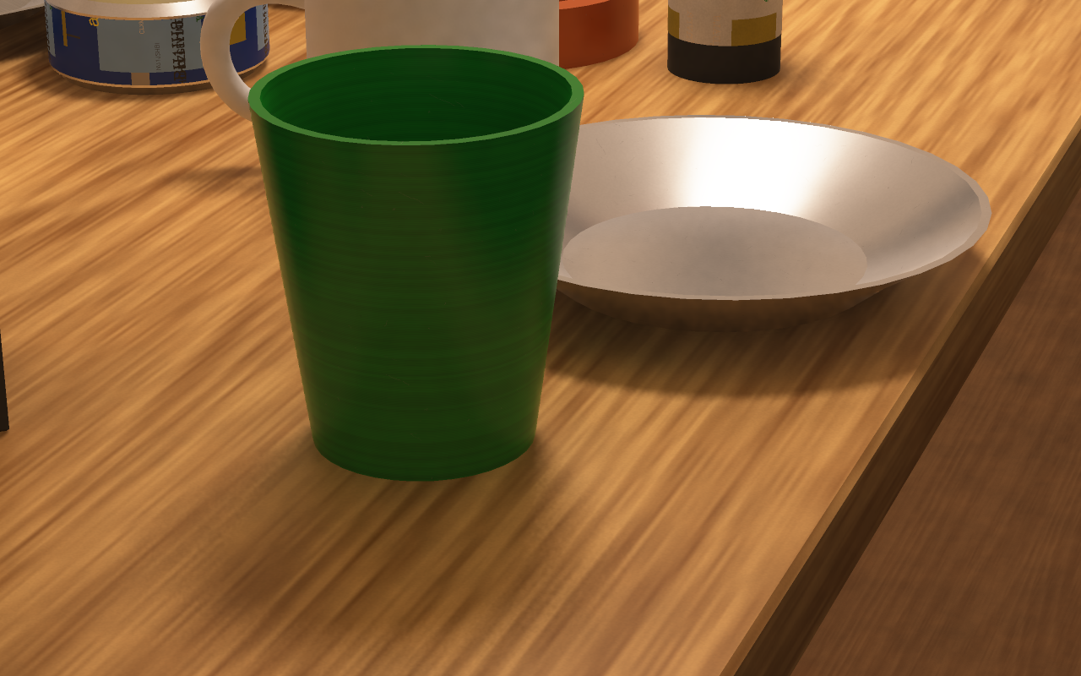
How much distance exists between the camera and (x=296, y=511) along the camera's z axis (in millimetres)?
641

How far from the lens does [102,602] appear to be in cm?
59.8

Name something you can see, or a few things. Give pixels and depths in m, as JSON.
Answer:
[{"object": "plate", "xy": [753, 220], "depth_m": 0.822}]

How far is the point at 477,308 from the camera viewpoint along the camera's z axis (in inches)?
24.97

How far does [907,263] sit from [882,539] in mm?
1484

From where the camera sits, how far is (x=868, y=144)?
83.6 cm

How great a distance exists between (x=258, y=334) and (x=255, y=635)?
0.179m

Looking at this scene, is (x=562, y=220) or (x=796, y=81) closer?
(x=562, y=220)

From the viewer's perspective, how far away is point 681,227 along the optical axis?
32.13 inches

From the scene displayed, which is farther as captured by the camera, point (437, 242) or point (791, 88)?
point (791, 88)

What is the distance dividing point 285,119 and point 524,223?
76 mm

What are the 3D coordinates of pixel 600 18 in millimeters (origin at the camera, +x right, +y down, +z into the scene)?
(23, -124, 992)

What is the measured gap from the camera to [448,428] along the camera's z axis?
2.130 feet

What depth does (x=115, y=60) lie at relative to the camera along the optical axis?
0.954 m

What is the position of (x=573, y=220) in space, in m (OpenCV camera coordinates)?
(0.011, -0.037, 0.816)

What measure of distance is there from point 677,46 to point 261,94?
0.355m

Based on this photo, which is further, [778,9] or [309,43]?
[778,9]

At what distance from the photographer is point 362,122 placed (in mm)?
684
